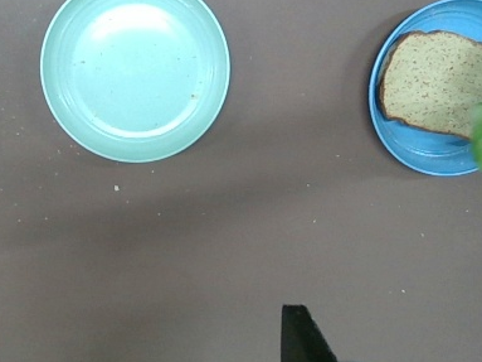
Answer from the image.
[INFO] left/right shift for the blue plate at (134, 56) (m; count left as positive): 0.029
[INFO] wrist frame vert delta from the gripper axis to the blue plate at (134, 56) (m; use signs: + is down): -0.110
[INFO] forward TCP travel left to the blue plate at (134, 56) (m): 0.373
